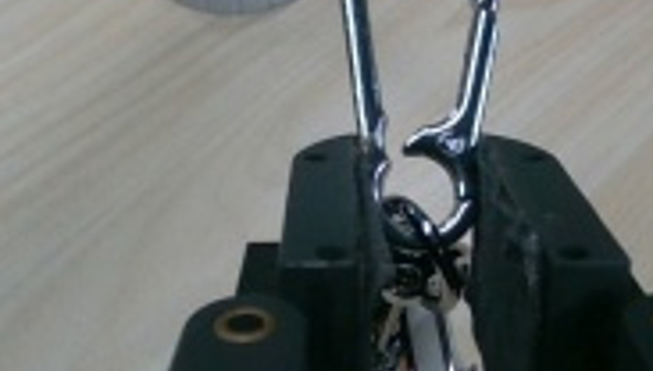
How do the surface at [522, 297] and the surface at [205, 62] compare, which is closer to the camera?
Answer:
the surface at [522, 297]
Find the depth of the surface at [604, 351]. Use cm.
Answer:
7.8 centimeters
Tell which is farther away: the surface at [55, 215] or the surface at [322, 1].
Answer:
the surface at [322, 1]
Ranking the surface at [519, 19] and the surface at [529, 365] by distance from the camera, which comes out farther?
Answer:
the surface at [519, 19]
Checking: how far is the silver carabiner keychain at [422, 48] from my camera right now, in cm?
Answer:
24.2 centimeters
